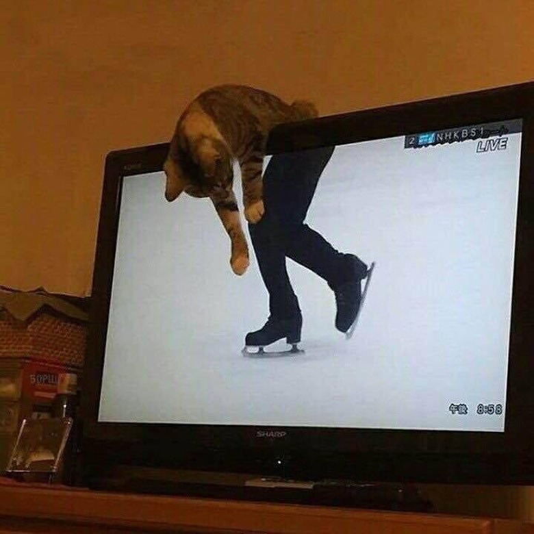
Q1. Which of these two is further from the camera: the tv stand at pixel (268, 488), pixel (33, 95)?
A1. Pixel (33, 95)

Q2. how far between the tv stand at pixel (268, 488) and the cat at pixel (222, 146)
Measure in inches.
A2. 24.0 in

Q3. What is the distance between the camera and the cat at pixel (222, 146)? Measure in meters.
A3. 2.476 m

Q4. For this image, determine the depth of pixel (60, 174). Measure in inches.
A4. 125.8 in

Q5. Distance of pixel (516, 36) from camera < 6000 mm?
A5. Yep

